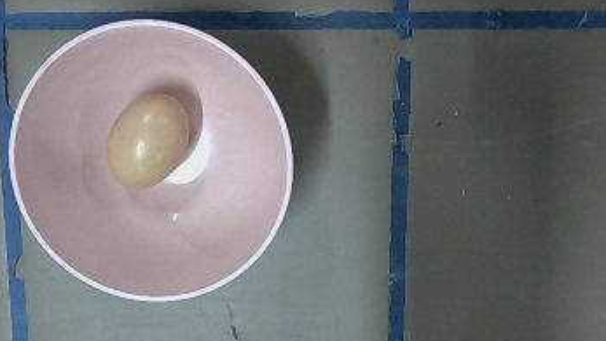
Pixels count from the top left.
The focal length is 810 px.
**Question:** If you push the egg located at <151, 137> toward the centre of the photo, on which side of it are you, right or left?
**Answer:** Left.

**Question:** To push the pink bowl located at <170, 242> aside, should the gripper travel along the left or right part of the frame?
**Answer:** Left.

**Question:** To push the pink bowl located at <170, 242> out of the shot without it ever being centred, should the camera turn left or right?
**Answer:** Right.

